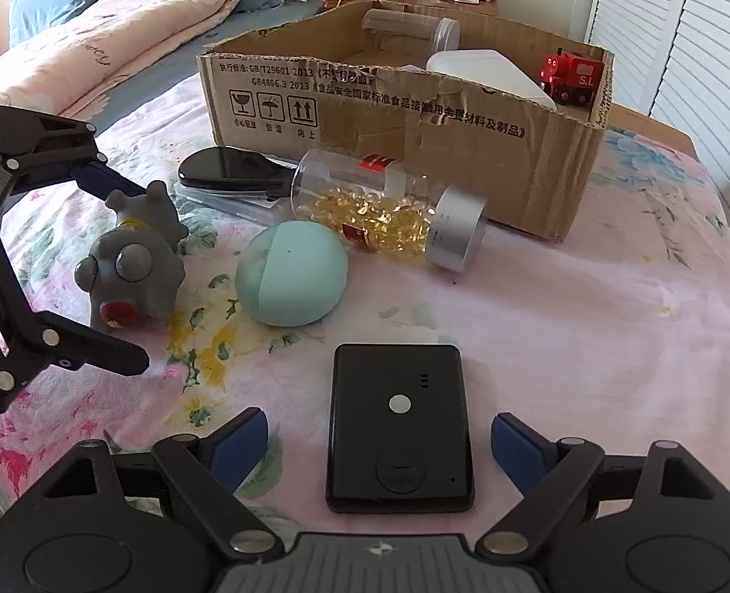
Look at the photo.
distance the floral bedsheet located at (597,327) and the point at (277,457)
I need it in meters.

0.157

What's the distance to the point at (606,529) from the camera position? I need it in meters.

0.050

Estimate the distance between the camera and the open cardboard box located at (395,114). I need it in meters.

0.213

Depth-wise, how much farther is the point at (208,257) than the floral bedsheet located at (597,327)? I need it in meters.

0.035

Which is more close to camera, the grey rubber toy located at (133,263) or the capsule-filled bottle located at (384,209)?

grey rubber toy

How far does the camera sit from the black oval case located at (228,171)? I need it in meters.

0.237

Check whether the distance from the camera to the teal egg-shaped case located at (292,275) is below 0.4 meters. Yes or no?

yes

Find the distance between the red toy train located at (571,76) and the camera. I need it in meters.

0.315

